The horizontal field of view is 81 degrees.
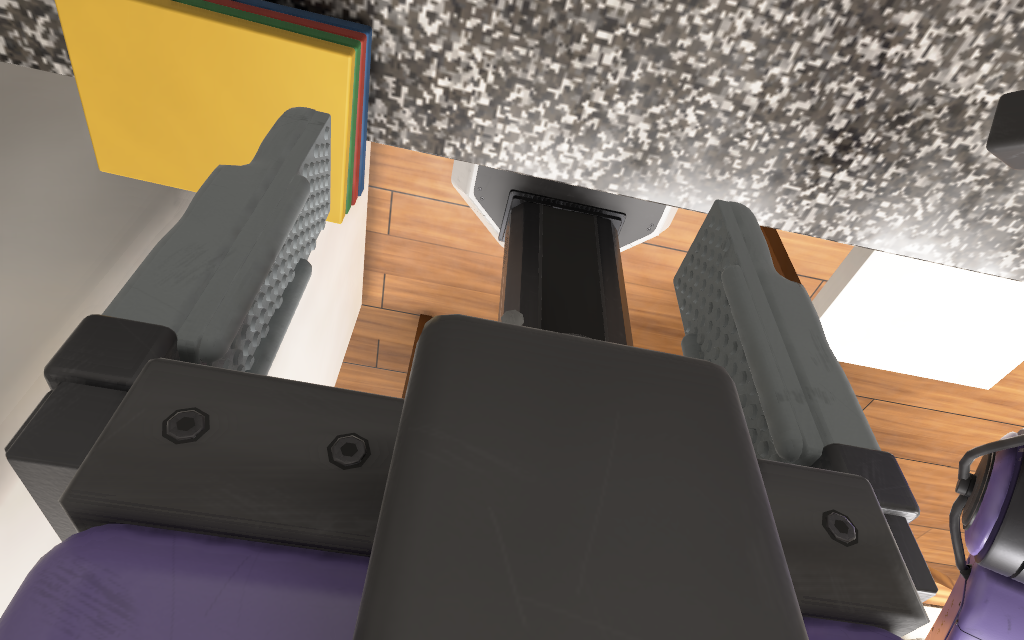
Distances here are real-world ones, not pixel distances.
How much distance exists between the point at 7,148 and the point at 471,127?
43.9 centimetres

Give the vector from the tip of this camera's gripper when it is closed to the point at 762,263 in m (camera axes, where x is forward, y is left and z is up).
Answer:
(-0.022, -0.054, -0.017)

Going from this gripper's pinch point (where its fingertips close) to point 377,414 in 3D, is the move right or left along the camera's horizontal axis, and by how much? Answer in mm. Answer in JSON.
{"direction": "left", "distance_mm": 18}

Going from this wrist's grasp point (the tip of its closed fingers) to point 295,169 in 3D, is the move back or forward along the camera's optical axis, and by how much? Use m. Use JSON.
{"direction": "back", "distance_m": 0.034}

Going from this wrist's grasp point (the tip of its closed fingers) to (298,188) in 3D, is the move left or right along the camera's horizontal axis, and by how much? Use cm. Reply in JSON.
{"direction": "left", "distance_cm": 4.4}

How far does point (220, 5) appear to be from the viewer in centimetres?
34.5

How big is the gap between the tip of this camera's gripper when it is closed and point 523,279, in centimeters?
89.8

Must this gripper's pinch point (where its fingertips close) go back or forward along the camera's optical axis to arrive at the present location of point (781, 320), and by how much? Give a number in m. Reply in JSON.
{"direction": "back", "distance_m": 0.036}

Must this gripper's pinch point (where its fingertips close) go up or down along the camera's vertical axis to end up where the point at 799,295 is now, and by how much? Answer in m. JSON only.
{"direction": "down", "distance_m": 0.025}

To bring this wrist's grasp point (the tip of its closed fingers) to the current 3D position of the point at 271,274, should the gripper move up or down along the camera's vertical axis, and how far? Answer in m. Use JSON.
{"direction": "down", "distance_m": 0.021}

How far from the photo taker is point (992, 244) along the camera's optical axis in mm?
466

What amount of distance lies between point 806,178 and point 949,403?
205.2cm

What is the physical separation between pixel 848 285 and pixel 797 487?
1.146 meters

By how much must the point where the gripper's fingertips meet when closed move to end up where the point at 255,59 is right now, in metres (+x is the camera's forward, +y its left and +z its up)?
(0.188, 0.148, 0.119)

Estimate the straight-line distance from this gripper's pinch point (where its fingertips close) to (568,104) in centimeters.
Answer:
27.5

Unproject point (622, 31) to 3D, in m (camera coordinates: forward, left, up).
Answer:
(0.370, -0.068, 0.177)

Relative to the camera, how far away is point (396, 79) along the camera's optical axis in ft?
1.302

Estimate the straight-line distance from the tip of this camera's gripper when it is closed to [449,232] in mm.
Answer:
1488

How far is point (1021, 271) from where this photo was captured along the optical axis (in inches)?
19.00

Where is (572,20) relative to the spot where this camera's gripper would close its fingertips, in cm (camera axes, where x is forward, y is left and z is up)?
(21.2, -3.5, 15.2)
